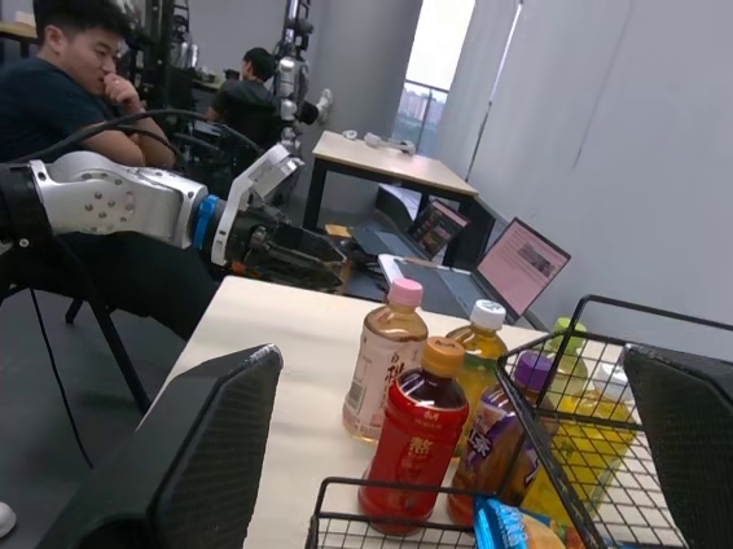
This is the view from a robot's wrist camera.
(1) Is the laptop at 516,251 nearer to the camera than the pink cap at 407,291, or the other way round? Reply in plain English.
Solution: It looks like the pink cap is nearer.
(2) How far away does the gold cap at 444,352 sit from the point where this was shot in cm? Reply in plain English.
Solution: That's 35.7 cm.
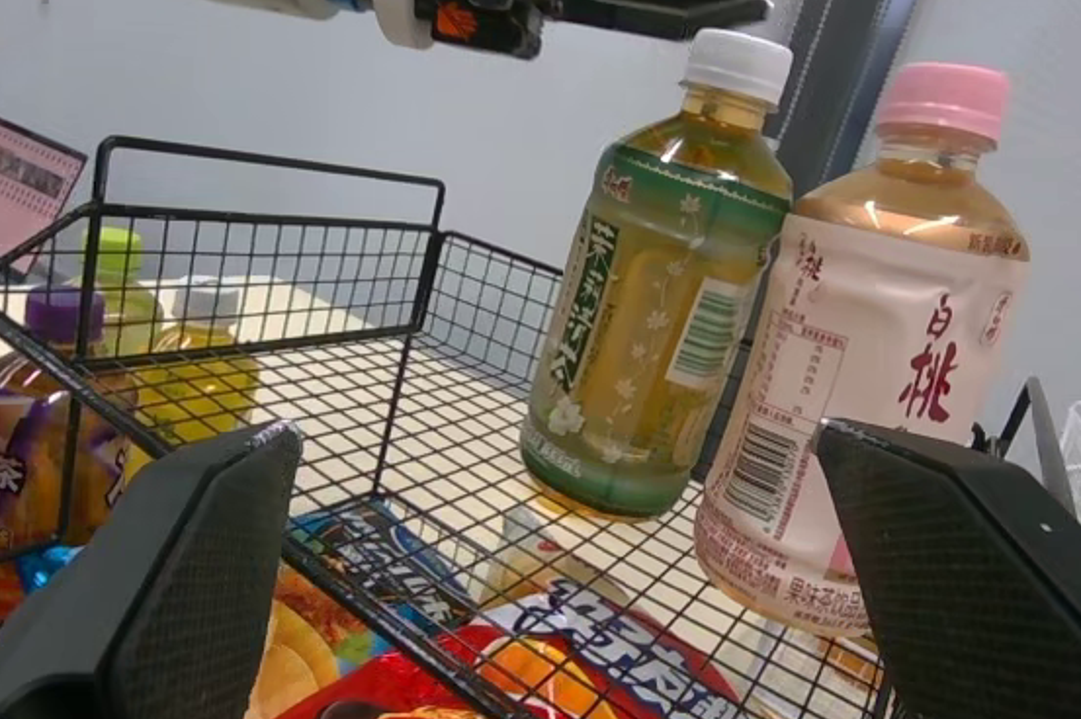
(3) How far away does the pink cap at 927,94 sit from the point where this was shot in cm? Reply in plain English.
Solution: That's 18.3 cm.
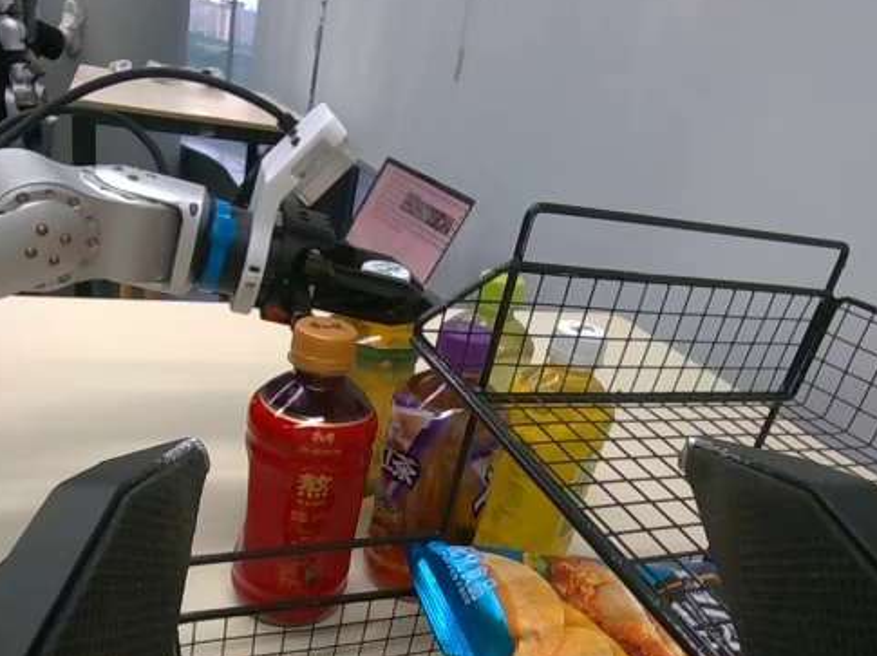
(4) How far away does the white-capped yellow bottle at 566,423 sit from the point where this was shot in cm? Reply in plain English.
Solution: That's 36.1 cm.
